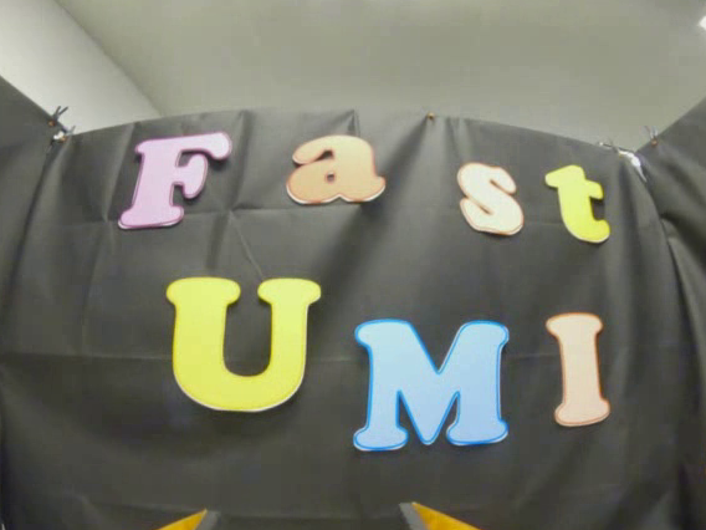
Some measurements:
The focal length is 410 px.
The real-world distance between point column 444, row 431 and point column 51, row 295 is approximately 1053mm.
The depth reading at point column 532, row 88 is 2207mm.
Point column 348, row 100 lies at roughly 2544mm from the camera.
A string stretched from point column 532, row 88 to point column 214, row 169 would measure 2244mm.
